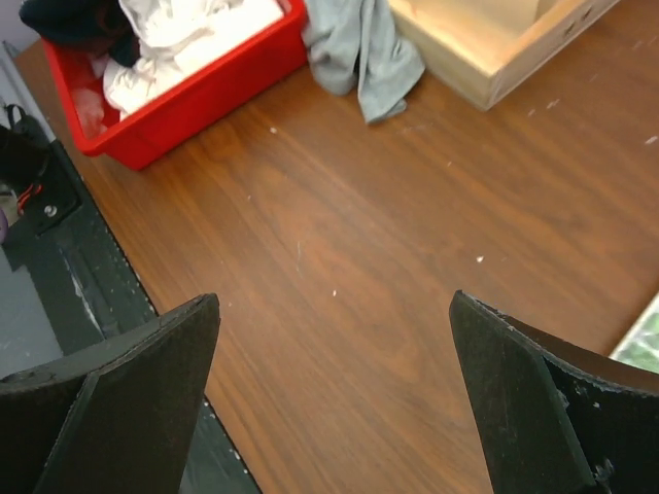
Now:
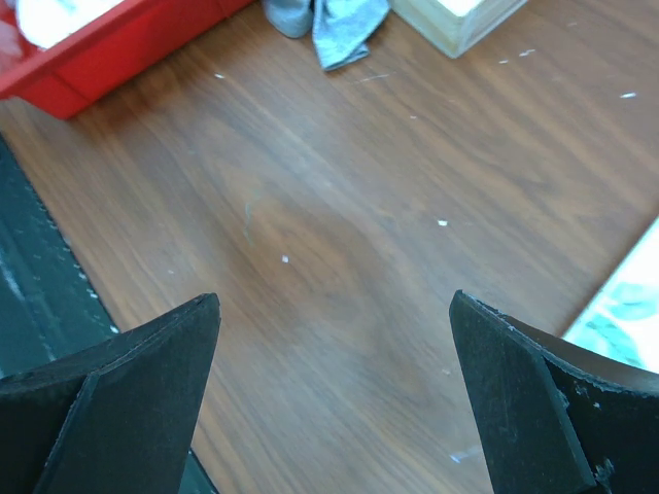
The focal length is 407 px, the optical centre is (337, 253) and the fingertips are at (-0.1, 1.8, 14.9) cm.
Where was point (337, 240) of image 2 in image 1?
[382, 275]
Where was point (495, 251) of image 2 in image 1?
[531, 285]
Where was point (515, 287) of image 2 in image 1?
[551, 319]
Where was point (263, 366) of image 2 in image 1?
[315, 393]
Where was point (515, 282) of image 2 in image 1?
[551, 314]
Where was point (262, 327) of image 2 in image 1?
[314, 356]
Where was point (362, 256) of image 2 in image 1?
[406, 290]
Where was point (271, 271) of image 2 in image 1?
[321, 303]
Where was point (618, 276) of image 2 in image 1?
[651, 307]
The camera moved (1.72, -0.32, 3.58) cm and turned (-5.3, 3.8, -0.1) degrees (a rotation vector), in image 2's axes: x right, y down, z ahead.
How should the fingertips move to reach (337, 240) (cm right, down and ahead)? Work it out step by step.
Same point in image 1: (382, 275)
Lens distortion: small
Corrected for the turn = (382, 275) rotated by (5.3, -3.8, 0.1) degrees = (355, 237)
Disparity in x = 355 - 337 = 18 px
Pixels from centre = 355 - 337 = 18 px
Depth = (focal length * move right - pixels from centre * move ahead) / disparity = (407 * 1.72 - 18 * 3.58) / 18 = (700.04 - 64.44) / 18 = 635.6 / 18 = 35.3 cm
Right of the camera = (x - centre x) * depth / focal length = (337 - 337) * 35.3 / 407 = 0.0 cm
Down from the camera = (y - centre y) * depth / focal length = (240 - 253) * 35.3 / 407 = -1.1 cm
Offset = (right, down, depth) - fingertips = (0.0, -1.1, 35.3) - (-0.1, 1.8, 14.9) = (0.1, -2.9, 20.4) cm
Would closing now pinch that exact spot? no
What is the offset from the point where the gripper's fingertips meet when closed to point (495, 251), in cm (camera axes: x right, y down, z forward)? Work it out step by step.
Same point in image 1: (531, 285)
Lens distortion: small
Corrected for the turn = (531, 285) rotated by (5.3, -3.8, 0.1) degrees = (498, 247)
Disparity in y = 247 - 251 = -4 px, too small to triangulate
Depth by eye ~ 33.3 cm
Right of the camera = (x - centre x) * depth / focal length = (495 - 337) * 33.3 / 407 = 12.9 cm
Down from the camera = (y - centre y) * depth / focal length = (251 - 253) * 33.3 / 407 = -0.2 cm
Offset = (right, down, depth) - fingertips = (12.9, -0.2, 33.3) - (-0.1, 1.8, 14.9) = (13.0, -2.0, 18.4) cm
Would closing now pinch that exact spot? no
